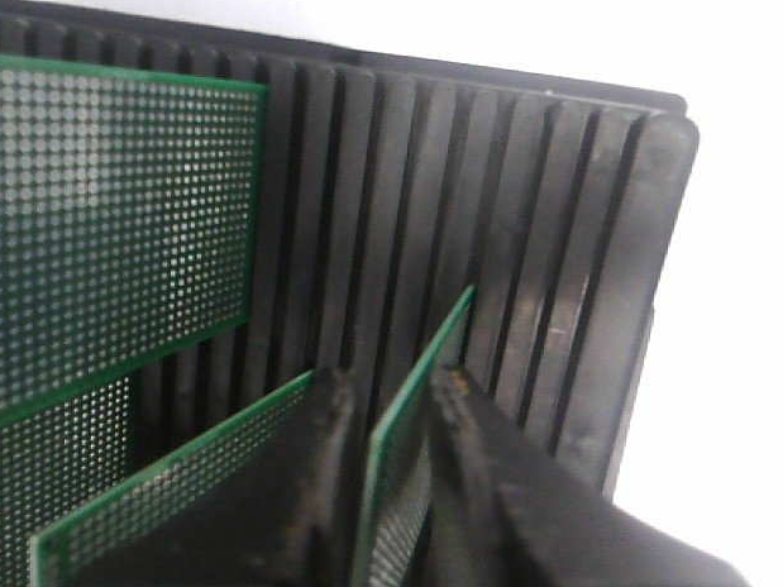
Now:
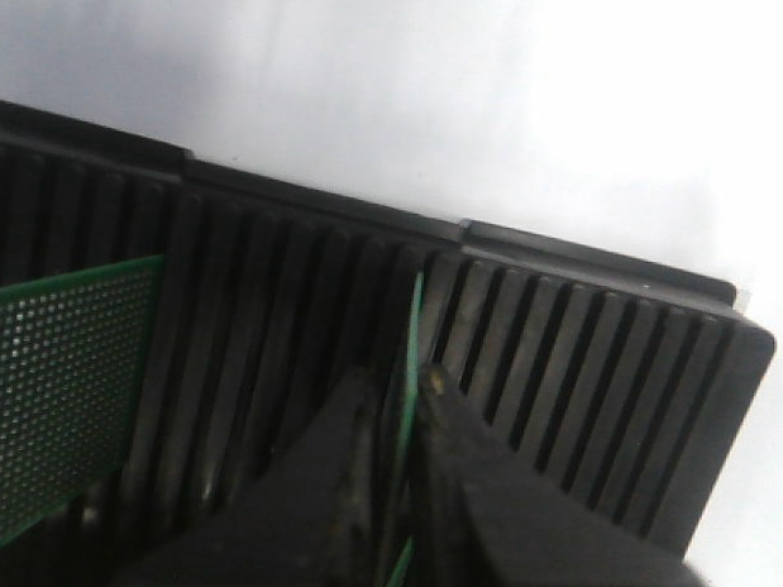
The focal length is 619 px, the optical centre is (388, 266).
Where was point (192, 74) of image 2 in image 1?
out of view
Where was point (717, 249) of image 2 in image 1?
[657, 56]
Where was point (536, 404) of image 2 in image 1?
[410, 233]
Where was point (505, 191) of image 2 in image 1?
[392, 17]
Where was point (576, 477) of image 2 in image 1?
[470, 318]
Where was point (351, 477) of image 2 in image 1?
on the gripper
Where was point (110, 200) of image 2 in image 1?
out of view
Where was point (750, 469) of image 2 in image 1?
[732, 325]
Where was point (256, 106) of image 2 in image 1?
out of view
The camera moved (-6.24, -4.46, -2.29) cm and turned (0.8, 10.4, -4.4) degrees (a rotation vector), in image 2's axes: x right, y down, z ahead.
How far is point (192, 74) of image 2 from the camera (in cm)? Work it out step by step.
Same point in image 1: out of view, so can't triangulate
Depth ≈ 18.5 cm
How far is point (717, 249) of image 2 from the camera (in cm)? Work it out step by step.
Same point in image 1: (657, 56)
Lens distortion: small
Corrected for the turn = (657, 56) rotated by (-0.8, -10.4, 4.4) degrees = (545, 94)
Shift in x = 545 - 717 = -172 px
Pixels from centre = 545 - 388 = 157 px
Depth = (focal length · move right - pixels from centre · move ahead) / shift = (619 · (-6.24) - 157 · (-2.29)) / (-172) = (-3862.56 - (-359.53)) / (-172) = -3503.03 / (-172) = 20.4 cm
